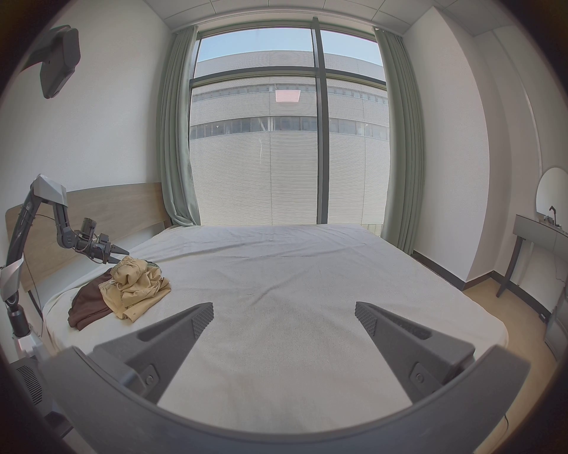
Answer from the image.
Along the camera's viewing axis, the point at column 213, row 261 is 30 inches out.
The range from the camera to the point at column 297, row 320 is 16 inches.
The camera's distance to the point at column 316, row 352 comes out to 12 inches.
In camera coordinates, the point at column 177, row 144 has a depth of 47 inches.
